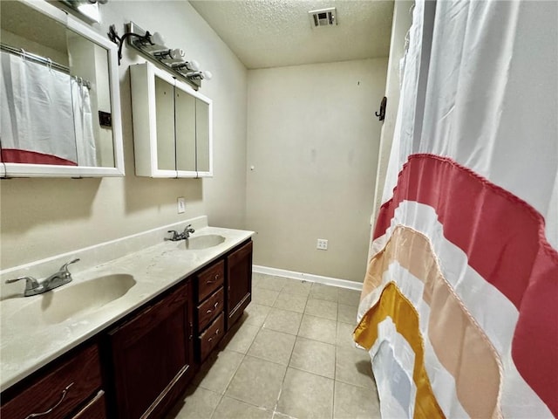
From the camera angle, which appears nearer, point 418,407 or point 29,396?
point 29,396

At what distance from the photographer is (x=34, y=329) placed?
72 cm

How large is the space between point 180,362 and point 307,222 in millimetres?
1890

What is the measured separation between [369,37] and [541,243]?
2.26m

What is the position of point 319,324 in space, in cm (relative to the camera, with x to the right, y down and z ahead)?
(37, 104, 197)

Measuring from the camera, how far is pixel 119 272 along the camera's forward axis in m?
1.08

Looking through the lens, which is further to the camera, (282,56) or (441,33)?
(282,56)

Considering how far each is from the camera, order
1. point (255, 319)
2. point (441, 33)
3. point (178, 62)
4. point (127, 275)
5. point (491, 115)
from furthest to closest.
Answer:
point (255, 319)
point (178, 62)
point (127, 275)
point (441, 33)
point (491, 115)

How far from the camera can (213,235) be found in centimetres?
180

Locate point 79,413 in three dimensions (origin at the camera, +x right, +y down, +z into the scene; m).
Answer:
(-0.62, 0.63, 0.68)

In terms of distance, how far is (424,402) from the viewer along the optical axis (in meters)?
0.75

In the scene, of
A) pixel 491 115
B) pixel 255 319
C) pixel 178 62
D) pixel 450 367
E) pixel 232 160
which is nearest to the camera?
pixel 491 115

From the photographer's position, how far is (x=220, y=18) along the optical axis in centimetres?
182

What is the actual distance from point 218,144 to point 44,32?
1.35 metres

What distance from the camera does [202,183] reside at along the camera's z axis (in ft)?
6.50

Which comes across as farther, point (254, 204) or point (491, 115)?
point (254, 204)

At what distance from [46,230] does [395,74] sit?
7.35 ft

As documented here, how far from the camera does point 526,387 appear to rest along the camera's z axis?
1.26ft

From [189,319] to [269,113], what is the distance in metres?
2.31

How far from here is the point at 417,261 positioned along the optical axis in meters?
0.87

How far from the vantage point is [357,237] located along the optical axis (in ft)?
8.31

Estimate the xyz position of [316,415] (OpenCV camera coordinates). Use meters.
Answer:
(0.21, 1.15, 1.21)

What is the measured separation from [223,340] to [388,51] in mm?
3025
